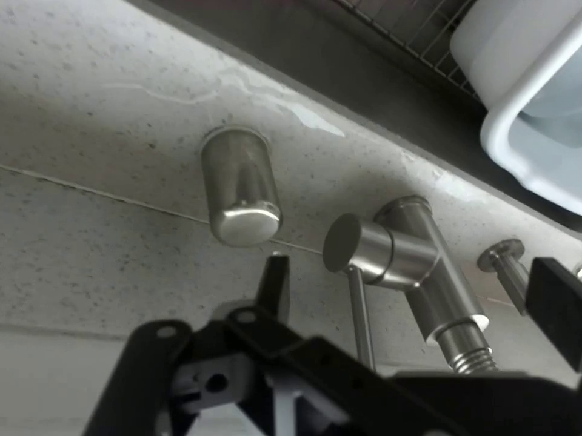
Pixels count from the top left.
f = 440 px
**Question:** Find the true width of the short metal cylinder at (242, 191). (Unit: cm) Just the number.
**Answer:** 4.0

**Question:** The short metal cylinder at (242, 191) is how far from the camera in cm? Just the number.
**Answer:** 25.1

